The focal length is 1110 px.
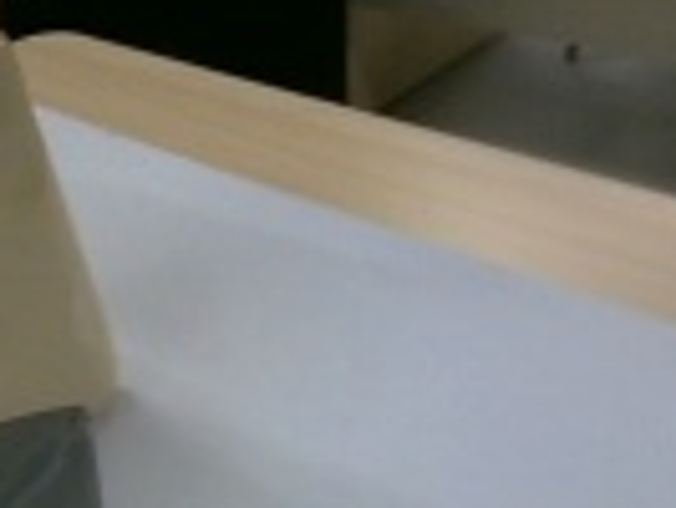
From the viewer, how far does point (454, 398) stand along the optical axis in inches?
12.24

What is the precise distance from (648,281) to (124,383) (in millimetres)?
178

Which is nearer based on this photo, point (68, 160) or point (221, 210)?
point (221, 210)

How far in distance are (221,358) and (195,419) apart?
27 millimetres

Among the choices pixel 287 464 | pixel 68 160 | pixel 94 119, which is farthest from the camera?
pixel 94 119

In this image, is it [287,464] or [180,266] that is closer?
[287,464]

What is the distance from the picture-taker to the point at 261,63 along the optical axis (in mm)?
1308

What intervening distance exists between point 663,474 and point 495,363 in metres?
0.067

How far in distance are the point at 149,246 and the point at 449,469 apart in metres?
0.163

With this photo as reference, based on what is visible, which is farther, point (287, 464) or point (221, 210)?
point (221, 210)

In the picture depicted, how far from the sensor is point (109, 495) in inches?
11.82

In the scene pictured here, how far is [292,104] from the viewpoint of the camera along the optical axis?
548 millimetres

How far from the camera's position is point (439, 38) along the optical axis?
2.090 meters

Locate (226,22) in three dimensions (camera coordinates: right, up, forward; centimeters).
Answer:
(-11.3, 24.6, 126.2)

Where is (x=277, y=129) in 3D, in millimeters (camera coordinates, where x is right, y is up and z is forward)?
(-25, 56, 526)

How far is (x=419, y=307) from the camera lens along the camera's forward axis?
353mm

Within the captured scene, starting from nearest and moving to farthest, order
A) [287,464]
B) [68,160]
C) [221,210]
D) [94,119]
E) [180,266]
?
[287,464] → [180,266] → [221,210] → [68,160] → [94,119]

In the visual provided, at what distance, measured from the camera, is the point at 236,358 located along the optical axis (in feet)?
1.124

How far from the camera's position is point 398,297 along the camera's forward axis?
35.8 centimetres

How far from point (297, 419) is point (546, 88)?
1734 millimetres

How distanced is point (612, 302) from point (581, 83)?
5.444 ft

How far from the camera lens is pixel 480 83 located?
2.029 m

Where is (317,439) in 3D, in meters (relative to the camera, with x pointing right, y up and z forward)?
(-0.005, -0.051, 0.305)
